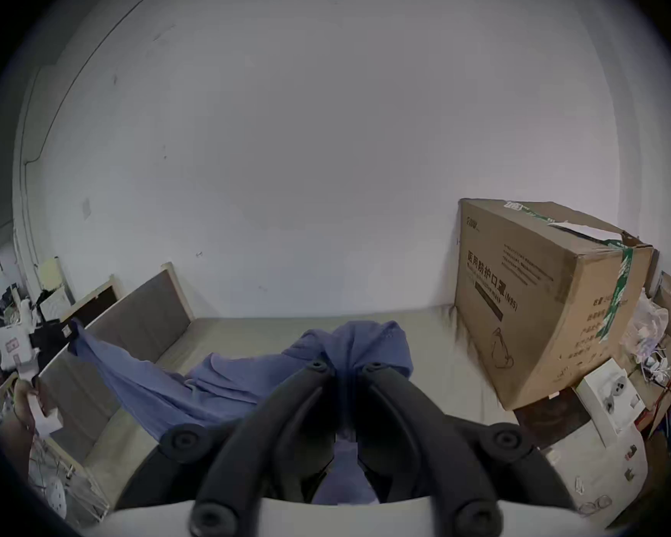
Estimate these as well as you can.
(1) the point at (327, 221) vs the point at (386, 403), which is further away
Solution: the point at (327, 221)
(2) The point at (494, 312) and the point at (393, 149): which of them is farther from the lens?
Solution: the point at (393, 149)
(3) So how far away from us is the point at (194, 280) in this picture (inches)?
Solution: 42.8 inches
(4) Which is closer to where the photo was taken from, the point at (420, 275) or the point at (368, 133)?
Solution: the point at (368, 133)
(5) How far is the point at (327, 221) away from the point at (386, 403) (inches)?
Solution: 33.3 inches
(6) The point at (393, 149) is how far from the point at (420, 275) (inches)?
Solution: 21.4 inches
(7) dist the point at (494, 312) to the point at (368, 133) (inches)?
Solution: 30.3 inches
